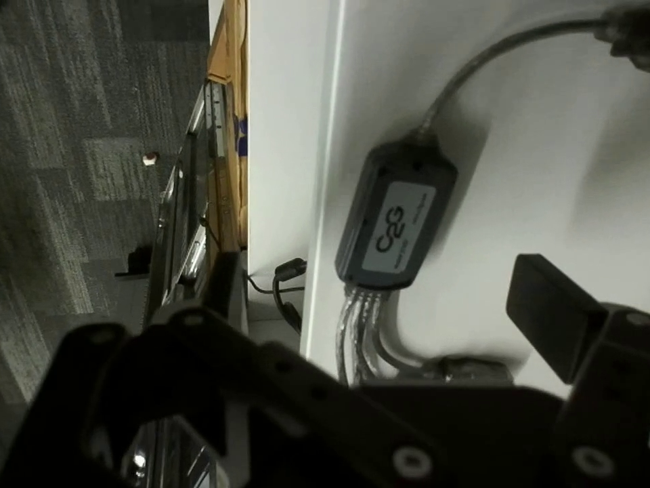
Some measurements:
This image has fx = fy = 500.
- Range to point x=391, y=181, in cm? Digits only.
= 15.6
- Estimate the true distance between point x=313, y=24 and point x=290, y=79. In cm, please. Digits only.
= 5.2
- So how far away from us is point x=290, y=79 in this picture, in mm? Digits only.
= 465
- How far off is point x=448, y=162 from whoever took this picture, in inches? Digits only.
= 6.3
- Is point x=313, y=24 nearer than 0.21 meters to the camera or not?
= no
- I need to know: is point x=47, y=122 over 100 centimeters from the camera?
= yes
